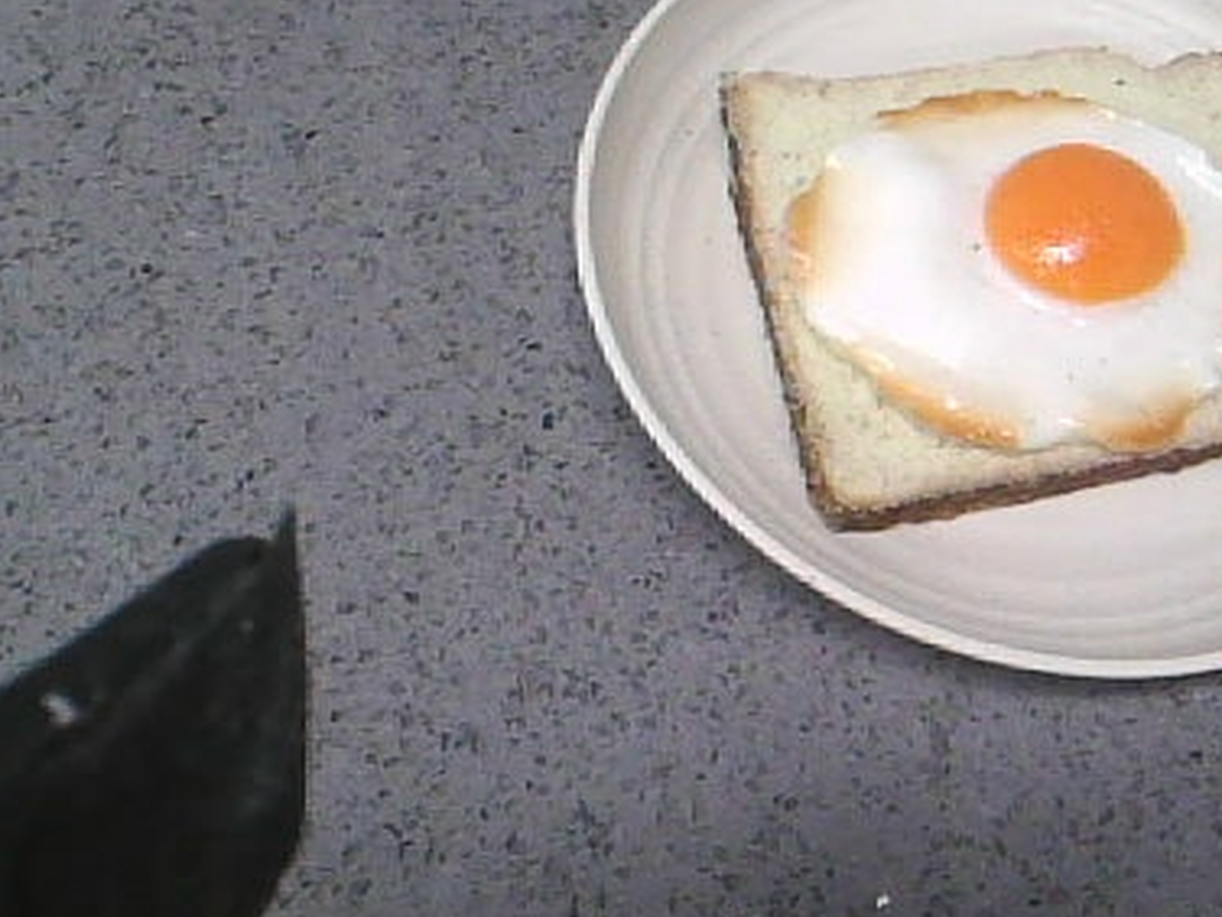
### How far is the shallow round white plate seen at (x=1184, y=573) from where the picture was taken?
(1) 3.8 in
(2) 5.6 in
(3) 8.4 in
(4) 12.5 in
4

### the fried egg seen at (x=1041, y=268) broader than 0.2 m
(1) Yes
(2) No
2

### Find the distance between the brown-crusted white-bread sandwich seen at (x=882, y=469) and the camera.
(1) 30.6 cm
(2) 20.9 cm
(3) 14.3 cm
1

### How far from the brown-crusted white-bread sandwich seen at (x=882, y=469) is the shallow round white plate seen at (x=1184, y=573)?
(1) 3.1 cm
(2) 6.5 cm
2

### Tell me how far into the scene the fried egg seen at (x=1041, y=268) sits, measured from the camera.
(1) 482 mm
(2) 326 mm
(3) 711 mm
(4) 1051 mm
2

